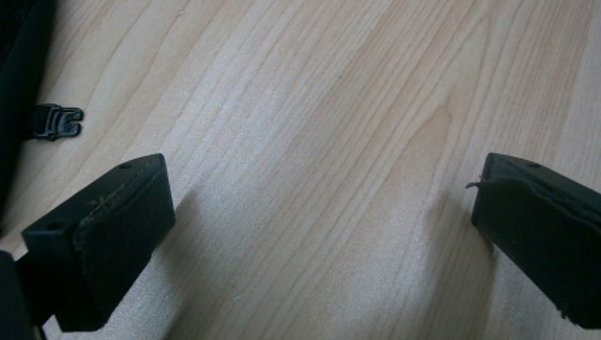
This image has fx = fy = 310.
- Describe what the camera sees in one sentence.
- A light wood-grain surface with two black gripper fingers at the lower left and right, and a dark object with a small black plastic clip at the left edge.
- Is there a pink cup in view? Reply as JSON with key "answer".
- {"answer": "no"}
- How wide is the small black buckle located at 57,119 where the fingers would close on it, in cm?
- ~1.7 cm
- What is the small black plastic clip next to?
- It's next to the dark object at the left edge of the photo.
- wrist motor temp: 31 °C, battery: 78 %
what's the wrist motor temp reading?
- The wrist motor temp is 31 °C.
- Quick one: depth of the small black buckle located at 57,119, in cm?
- ~10.7 cm
